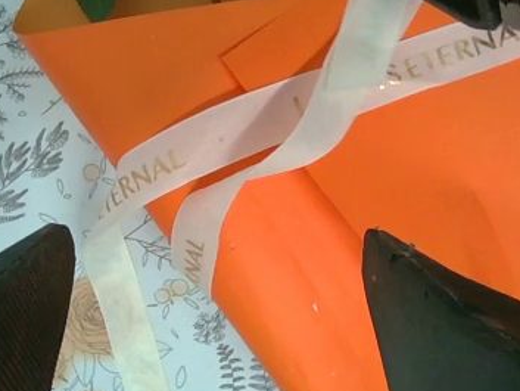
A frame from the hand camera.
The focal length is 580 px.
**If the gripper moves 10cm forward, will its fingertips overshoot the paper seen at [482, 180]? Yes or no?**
Yes.

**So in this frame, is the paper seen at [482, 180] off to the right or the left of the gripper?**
right

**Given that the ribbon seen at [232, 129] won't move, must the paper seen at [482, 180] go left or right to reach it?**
left

